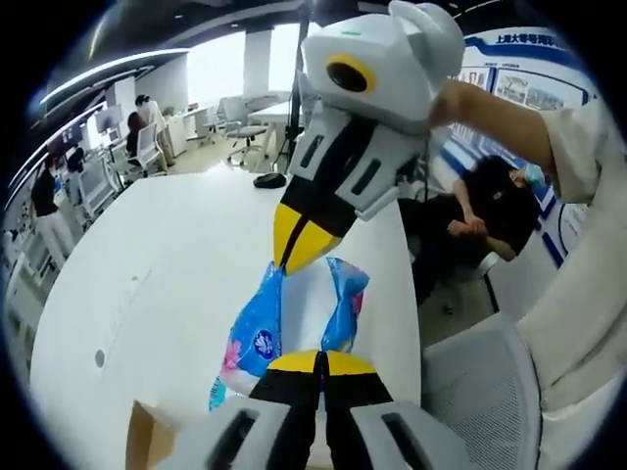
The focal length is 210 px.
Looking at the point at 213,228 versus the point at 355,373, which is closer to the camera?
the point at 355,373

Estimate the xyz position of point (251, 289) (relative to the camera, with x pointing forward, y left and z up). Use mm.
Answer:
(348, 128, -60)

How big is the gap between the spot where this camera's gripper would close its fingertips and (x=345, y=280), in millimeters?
43

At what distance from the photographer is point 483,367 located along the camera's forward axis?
0.189 m

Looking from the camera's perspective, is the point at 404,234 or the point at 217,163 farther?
the point at 217,163

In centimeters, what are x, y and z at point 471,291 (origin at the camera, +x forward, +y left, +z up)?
(130.5, -116.9, -28.2)

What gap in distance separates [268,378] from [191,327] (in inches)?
11.75

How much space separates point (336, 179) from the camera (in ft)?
0.427

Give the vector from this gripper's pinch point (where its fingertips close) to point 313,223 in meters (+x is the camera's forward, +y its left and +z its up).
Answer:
(0.005, 0.003, 0.071)

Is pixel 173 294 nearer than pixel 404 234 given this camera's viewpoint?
Yes

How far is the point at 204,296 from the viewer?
327 millimetres

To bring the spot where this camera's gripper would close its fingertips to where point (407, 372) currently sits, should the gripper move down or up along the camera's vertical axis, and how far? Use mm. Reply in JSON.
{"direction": "down", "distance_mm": 132}

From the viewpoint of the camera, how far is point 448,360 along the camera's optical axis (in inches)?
9.62

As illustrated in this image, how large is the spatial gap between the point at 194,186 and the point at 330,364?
727 millimetres

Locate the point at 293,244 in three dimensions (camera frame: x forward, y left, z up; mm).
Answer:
(145, 21, 8)

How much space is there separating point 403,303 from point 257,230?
0.344 m

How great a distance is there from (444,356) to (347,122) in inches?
13.03

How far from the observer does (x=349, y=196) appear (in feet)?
0.401

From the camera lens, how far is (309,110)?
626 mm

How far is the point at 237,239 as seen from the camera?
428mm

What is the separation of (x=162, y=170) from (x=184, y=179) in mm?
2797

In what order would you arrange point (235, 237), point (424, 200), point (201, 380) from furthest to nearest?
point (424, 200) > point (235, 237) > point (201, 380)

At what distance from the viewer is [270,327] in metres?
0.126

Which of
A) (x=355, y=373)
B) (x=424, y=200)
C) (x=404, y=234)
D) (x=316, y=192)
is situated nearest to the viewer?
(x=355, y=373)

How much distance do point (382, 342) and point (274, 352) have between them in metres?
0.235

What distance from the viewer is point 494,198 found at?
2.340 feet

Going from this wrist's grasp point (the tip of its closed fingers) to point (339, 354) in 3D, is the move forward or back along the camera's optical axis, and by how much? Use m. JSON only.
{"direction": "back", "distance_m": 0.024}
